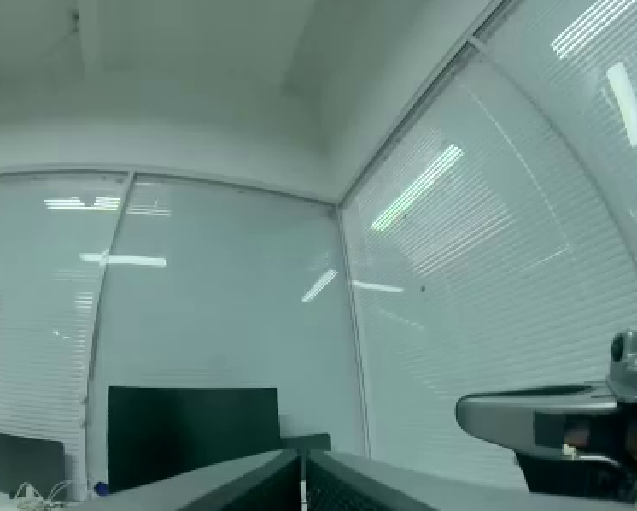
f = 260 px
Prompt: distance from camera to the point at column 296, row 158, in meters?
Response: Roughly 1.695 m from the viewpoint.

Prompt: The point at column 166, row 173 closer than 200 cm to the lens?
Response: Yes.

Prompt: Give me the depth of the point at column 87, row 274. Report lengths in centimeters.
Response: Its depth is about 89.6 cm.

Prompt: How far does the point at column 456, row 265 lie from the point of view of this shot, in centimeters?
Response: Around 85.5 cm.

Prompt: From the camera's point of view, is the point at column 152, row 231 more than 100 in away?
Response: No.

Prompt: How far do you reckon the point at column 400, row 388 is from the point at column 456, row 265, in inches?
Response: Close to 21.1 in.

